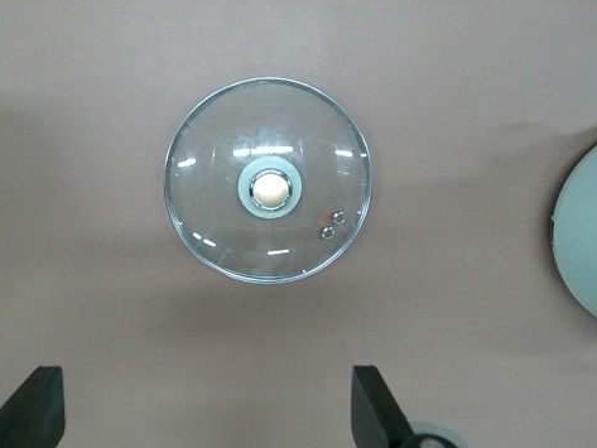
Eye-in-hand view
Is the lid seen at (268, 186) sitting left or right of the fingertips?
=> Right, judging by the image.
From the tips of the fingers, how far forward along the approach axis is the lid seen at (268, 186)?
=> Approx. 35.9 cm.
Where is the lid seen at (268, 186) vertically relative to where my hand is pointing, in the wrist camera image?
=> Target offset 3.7 cm up.
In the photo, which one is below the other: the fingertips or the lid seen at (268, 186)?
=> In the photo, the fingertips are below the lid seen at (268, 186).
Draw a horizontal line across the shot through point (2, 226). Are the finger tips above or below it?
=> The finger tips appear below point (2, 226) in the shot.
